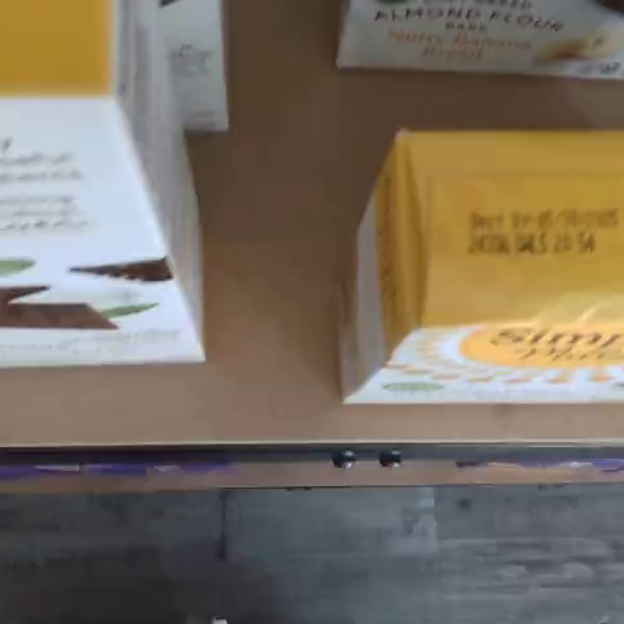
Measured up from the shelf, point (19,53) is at 7.7 in.
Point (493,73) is 0.0 in above the shelf.
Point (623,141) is 5.3 in above the shelf.
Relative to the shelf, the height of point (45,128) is 7.4 in.
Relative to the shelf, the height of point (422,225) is 5.4 in.
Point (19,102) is 7.6 in above the shelf.
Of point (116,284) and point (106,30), point (116,284) is lower.
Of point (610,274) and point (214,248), point (610,274) is higher.
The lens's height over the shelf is 11.4 in.
